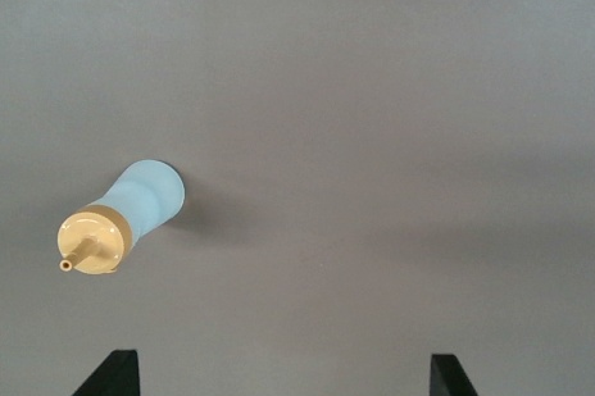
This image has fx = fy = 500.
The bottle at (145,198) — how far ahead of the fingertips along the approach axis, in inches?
12

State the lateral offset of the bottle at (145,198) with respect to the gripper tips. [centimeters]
15 left

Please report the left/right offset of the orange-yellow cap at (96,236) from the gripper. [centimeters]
16 left

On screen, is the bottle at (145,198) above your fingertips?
yes

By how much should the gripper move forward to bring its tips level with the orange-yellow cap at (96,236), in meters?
0.22

